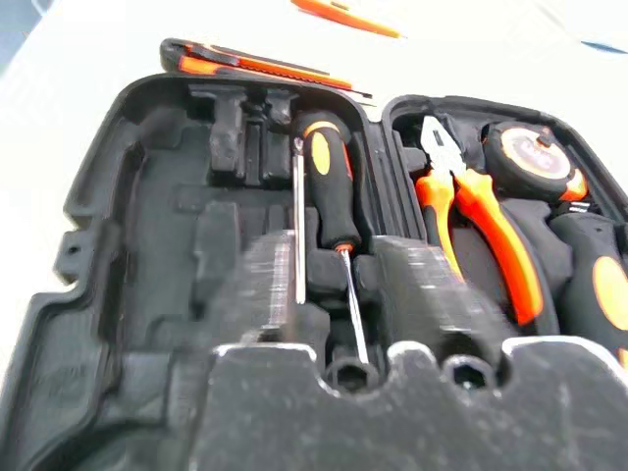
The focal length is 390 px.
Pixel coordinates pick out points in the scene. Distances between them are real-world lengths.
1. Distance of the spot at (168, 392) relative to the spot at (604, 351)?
I get 13.1 centimetres.
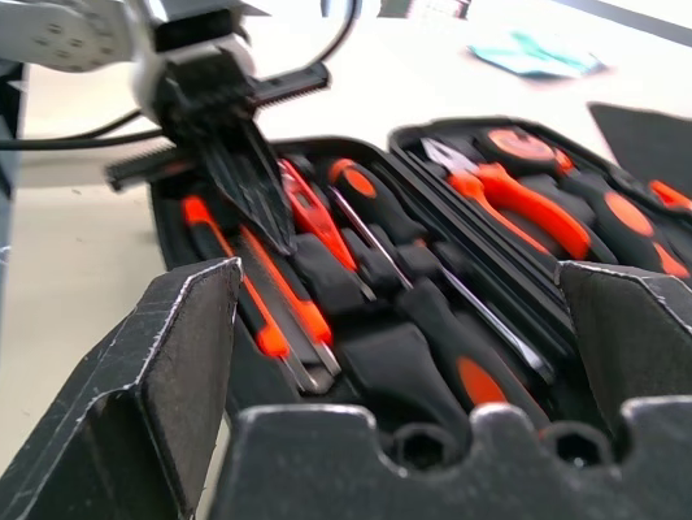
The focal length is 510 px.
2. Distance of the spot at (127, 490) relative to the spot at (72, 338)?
I get 18.9 centimetres.
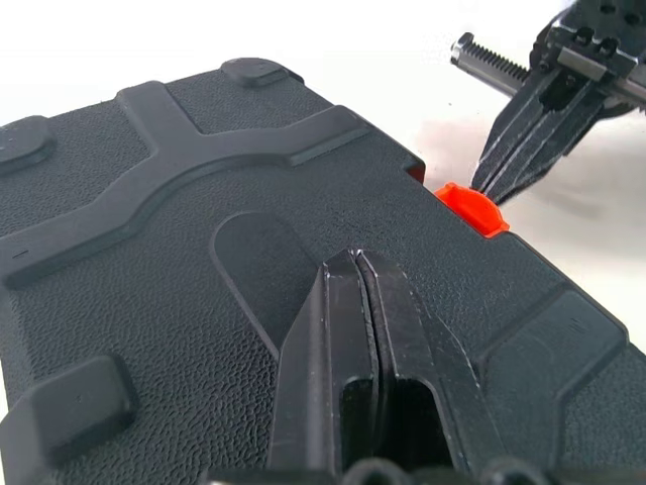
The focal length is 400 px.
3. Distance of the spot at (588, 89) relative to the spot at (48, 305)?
I get 20.2 centimetres.
